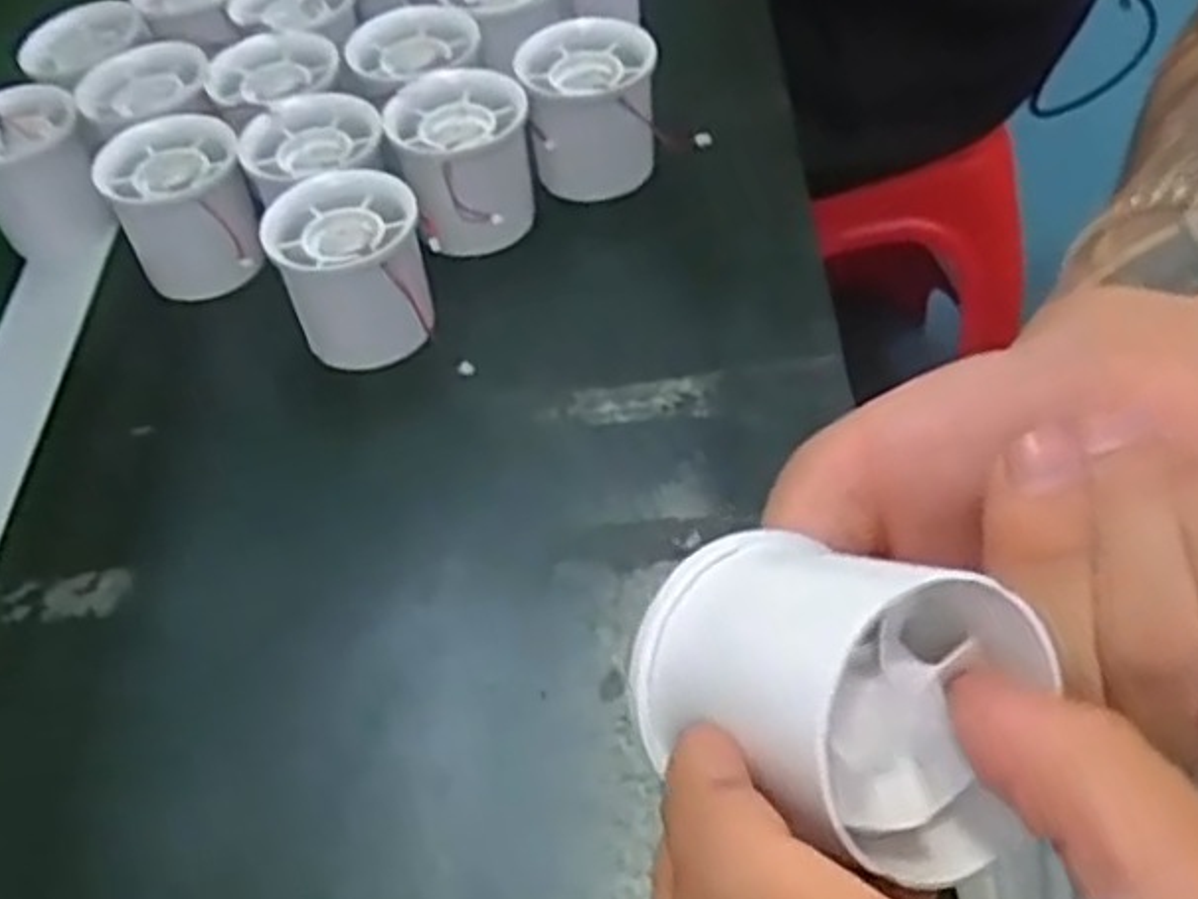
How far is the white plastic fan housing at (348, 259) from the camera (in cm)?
45.8
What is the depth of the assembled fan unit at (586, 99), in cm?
50.9
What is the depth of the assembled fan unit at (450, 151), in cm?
49.8
